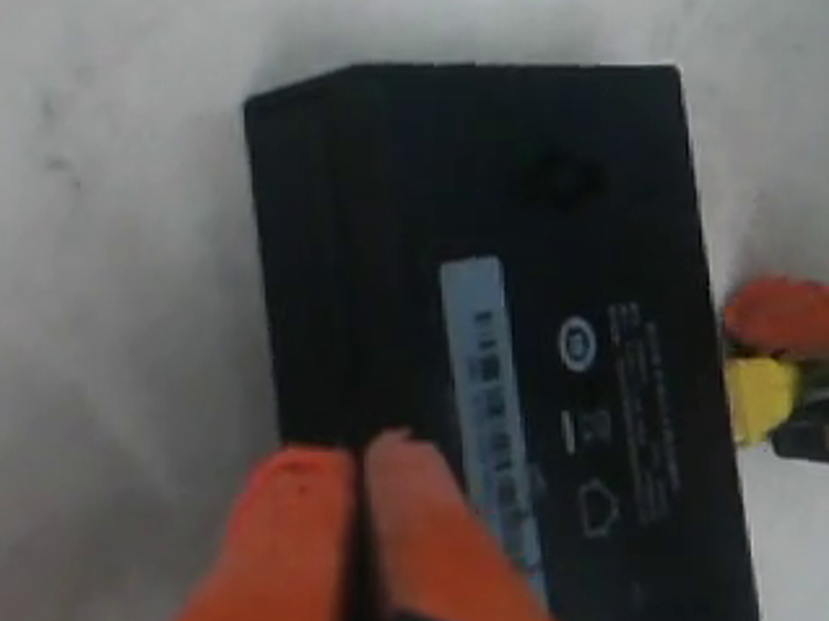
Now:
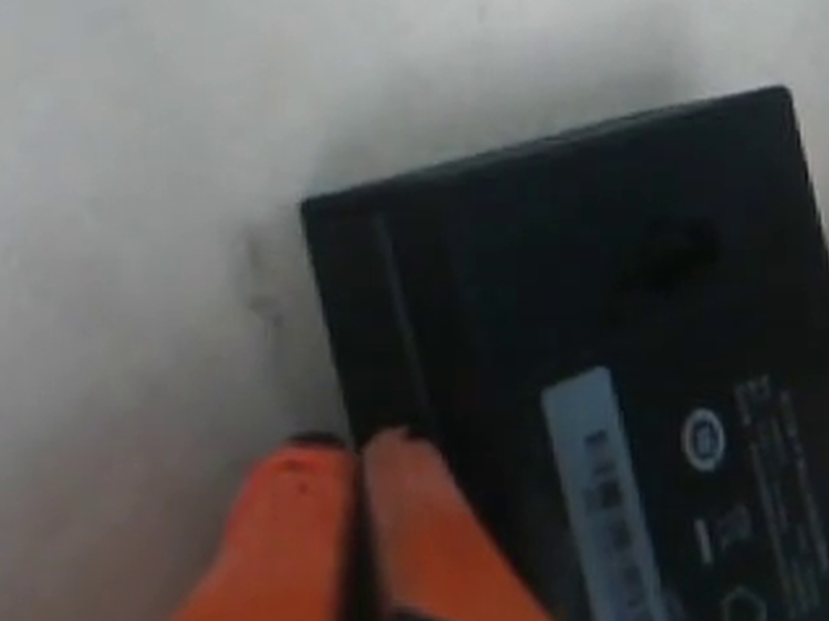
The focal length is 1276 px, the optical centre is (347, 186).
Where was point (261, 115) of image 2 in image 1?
out of view
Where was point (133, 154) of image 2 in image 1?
out of view
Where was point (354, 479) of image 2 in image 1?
on the gripper
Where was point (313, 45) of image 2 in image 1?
out of view
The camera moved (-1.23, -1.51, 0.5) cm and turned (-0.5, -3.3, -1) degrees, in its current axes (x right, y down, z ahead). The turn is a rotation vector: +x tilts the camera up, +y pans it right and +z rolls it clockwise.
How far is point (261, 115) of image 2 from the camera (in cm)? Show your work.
In image 1: out of view, so can't triangulate
Estimated depth ≈ 12.4 cm
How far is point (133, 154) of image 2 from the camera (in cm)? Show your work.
In image 1: out of view, so can't triangulate
Estimated depth ≈ 11.6 cm
